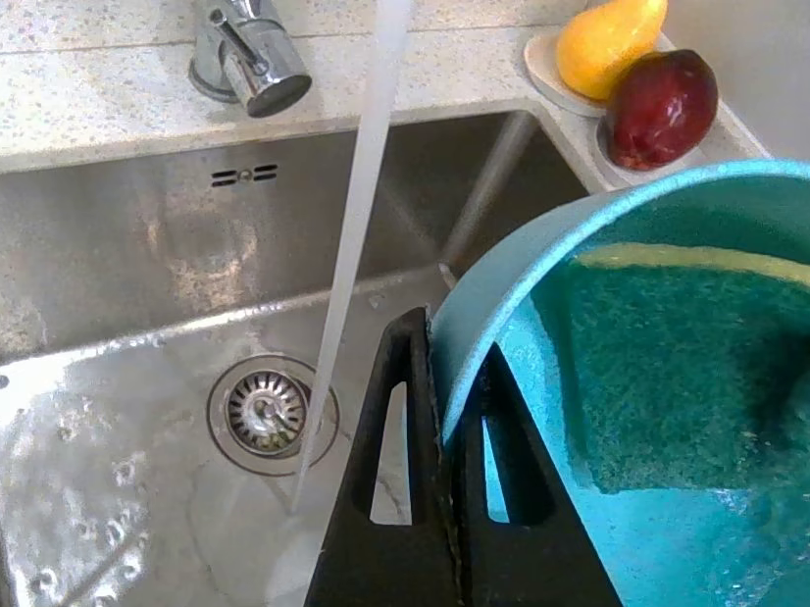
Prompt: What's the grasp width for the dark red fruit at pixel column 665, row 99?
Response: The dark red fruit at pixel column 665, row 99 measures 6.9cm across.

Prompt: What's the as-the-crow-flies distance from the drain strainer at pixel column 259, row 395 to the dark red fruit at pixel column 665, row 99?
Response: The actual distance between the drain strainer at pixel column 259, row 395 and the dark red fruit at pixel column 665, row 99 is close to 39.7cm.

